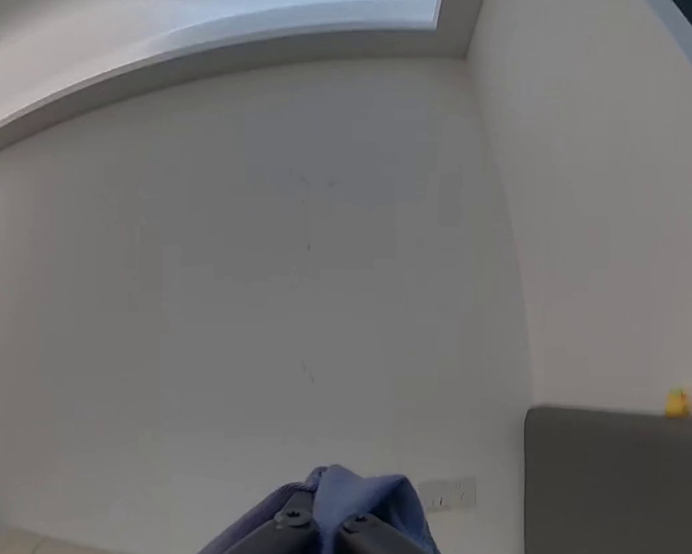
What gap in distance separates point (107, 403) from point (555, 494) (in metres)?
1.38

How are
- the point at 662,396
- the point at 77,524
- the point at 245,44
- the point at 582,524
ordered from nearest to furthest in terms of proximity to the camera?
the point at 662,396 < the point at 582,524 < the point at 77,524 < the point at 245,44

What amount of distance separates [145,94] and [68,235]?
0.70 m

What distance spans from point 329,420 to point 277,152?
91.5 cm

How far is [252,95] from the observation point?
4.529ft

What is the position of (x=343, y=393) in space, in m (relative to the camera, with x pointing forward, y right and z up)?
(1.055, -0.006, -0.336)

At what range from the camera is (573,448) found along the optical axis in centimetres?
68.0

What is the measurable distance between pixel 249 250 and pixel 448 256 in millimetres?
628

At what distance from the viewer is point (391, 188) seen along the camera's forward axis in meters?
1.23

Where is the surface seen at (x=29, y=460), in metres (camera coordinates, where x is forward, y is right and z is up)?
(0.998, -1.237, -0.661)

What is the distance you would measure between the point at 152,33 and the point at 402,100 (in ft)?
3.94

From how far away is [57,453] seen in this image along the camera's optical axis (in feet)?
3.31

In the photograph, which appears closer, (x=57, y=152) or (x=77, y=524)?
(x=77, y=524)

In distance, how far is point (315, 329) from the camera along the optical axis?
1111 mm

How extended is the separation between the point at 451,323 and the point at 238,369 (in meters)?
0.65

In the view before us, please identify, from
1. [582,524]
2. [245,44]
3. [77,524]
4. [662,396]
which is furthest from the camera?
[245,44]

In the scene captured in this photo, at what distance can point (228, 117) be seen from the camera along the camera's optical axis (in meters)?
1.35

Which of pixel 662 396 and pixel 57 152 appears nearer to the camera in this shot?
pixel 662 396

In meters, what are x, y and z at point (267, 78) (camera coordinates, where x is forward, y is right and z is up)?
(1.404, -0.306, 0.816)

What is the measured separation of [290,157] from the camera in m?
1.28

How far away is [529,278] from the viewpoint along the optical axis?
1.07 meters

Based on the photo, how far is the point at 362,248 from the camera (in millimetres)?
1177

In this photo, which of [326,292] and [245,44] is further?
[245,44]
